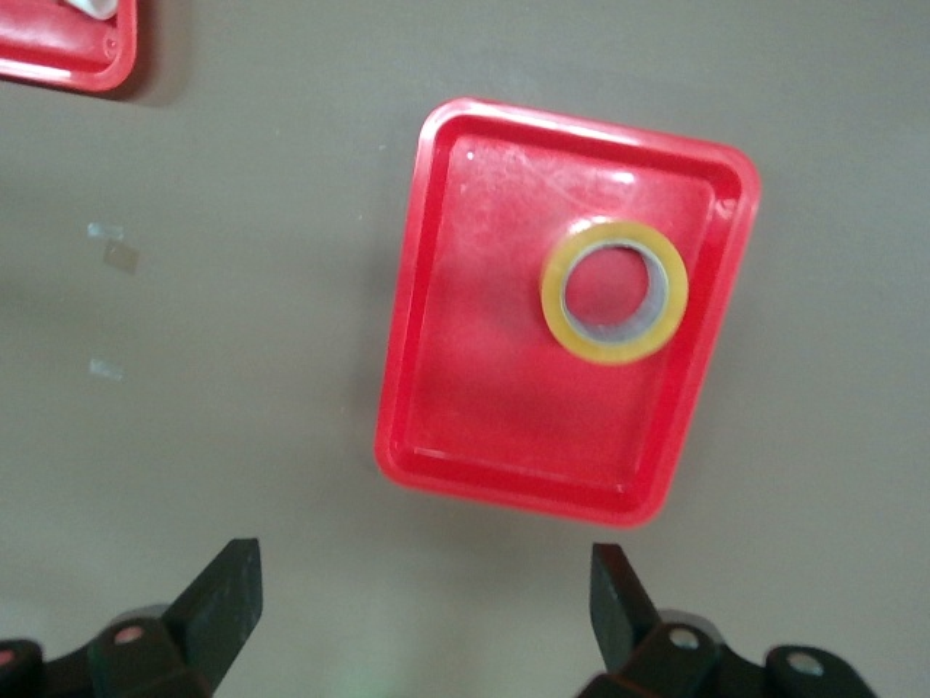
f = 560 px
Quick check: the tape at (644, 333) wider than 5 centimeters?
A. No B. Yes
B
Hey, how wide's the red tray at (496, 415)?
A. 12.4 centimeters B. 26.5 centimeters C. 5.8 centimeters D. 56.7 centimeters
B
